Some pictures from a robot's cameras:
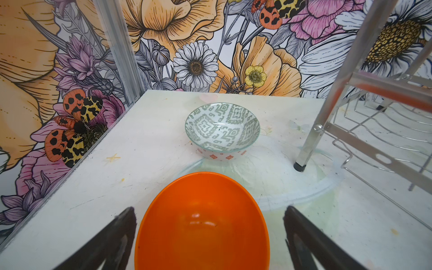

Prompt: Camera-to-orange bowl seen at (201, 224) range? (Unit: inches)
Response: 6.7

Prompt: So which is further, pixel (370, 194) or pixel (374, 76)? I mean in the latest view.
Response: pixel (370, 194)

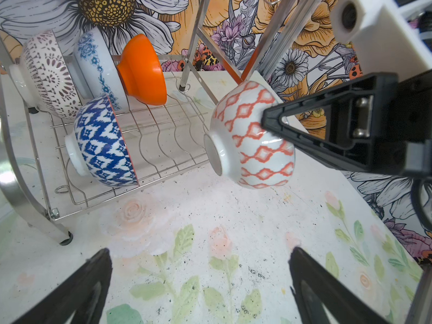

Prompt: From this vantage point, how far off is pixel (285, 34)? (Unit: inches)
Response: 25.4

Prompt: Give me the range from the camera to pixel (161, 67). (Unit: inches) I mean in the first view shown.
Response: 17.5

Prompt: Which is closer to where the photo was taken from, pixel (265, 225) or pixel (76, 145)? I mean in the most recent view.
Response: pixel (76, 145)

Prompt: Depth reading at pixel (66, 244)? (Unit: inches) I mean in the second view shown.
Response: 9.0

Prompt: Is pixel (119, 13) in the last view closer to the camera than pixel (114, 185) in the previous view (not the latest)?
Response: no

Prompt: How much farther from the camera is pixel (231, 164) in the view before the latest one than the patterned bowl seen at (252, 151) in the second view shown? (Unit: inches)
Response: 3.5

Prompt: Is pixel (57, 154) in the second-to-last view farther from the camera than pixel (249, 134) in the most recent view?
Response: yes

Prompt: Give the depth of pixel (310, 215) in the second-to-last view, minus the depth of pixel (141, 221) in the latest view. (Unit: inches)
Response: -3.4

